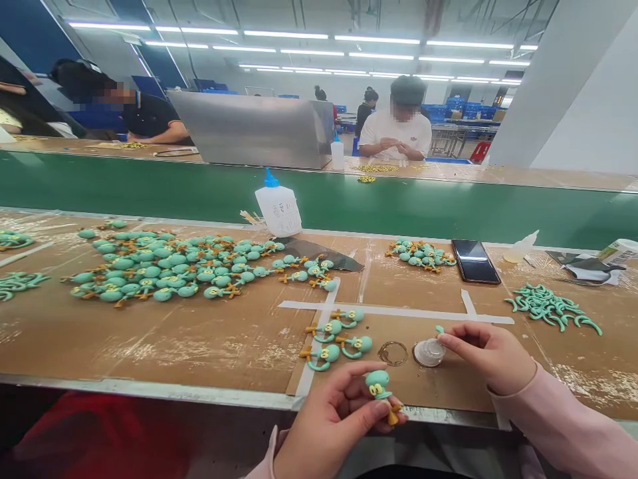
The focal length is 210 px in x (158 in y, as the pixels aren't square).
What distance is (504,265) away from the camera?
391 millimetres

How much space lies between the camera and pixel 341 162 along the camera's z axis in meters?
1.07

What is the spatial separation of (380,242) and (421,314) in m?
0.25

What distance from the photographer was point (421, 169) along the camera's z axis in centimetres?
106.3

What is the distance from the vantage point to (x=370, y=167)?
107.0 centimetres

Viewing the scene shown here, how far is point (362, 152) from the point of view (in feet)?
4.80

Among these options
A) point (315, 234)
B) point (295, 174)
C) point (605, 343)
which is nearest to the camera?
point (605, 343)

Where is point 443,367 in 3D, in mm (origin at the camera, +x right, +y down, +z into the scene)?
(167, 233, 254)

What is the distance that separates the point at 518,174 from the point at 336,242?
1.25 m

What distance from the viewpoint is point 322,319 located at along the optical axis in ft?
1.16

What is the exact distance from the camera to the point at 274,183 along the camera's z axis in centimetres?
49.6

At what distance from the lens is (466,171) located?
1.03 m

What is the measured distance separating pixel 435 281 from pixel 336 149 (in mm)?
949

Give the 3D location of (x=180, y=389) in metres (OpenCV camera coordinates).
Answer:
(-0.165, 0.247, 0.320)

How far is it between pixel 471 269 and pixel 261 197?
1.656 ft

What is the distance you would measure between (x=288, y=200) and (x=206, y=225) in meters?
0.30

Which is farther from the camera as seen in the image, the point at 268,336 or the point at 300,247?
the point at 300,247

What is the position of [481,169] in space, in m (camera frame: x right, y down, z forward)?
(0.933, -0.552, 1.029)

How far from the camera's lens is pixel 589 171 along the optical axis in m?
0.90

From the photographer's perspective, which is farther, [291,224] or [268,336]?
[291,224]

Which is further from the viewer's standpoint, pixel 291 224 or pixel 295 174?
pixel 295 174

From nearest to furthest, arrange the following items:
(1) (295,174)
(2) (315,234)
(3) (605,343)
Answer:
1. (3) (605,343)
2. (2) (315,234)
3. (1) (295,174)

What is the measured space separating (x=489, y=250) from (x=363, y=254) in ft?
1.05
